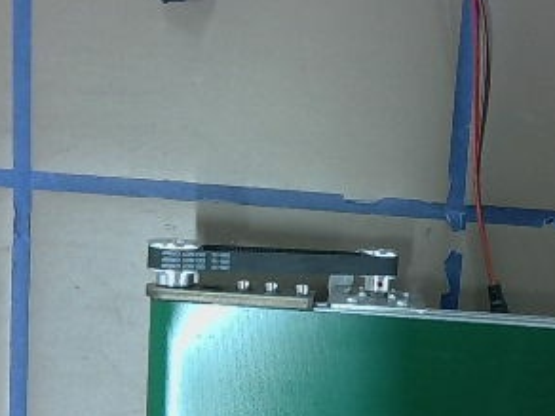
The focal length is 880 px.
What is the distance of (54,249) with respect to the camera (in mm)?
508

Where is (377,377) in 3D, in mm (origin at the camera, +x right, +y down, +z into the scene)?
(48, 82, 422)

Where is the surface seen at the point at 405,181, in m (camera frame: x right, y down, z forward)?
(0.071, -0.015, 0.487)

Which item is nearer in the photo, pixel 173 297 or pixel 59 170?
pixel 173 297

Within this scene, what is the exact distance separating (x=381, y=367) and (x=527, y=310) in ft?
0.37

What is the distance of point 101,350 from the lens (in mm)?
509

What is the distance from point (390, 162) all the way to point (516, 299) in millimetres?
105

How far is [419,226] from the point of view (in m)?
0.49

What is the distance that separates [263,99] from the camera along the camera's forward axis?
0.49 metres

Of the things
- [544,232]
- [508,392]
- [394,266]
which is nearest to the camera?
[508,392]

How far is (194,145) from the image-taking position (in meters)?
0.50

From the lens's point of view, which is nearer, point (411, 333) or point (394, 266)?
point (411, 333)

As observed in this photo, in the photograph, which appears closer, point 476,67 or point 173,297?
point 173,297

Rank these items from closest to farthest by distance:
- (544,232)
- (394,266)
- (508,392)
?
(508,392) < (394,266) < (544,232)

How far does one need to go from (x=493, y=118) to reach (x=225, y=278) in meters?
0.17

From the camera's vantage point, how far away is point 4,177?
508 millimetres

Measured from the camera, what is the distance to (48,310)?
0.51 metres

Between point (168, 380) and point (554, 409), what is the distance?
7.44 inches

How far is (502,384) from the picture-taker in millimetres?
415

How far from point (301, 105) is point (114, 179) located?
0.362 feet

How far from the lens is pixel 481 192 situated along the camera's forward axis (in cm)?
48.3

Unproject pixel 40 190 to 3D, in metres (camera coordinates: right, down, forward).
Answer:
(-0.129, -0.008, 0.507)

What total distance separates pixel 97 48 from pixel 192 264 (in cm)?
14.2
